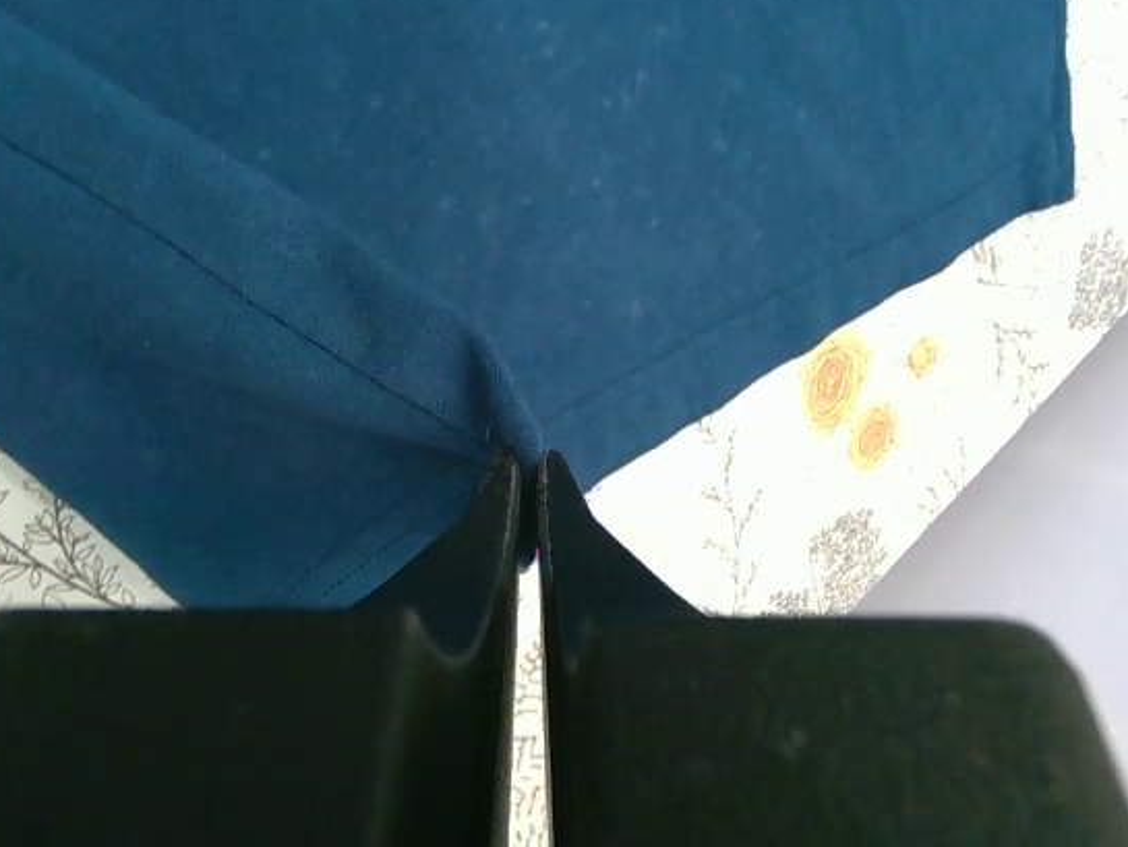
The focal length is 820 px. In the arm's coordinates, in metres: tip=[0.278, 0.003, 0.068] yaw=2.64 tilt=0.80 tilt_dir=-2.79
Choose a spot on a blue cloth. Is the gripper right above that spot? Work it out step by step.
Blue cloth: at (309, 183)
Spot straight below the gripper: (446, 410)
Error right in the image: about -0.018 m
Error up in the image: about 0.047 m
Image right, in the arm's axes = (cos(yaw), sin(yaw)) = (cos(2.64), sin(2.64)) = (-0.877, 0.481)
Image up, in the arm's axes = (-sin(yaw), cos(yaw)) = (-0.481, -0.877)
Move = error right * image right + error up * image up = -0.018 * (-0.877, 0.481) + 0.047 * (-0.481, -0.877) = (-0.007, -0.050) m
Target = tip + move = (0.278, 0.003) + (-0.007, -0.050) = (0.271, -0.047) m
Distance to move = sqrt((-0.007)^2 + (-0.050)^2) = 0.050 m
Lined up (within 0.02 m)? 0.050 >= 0.02, so no
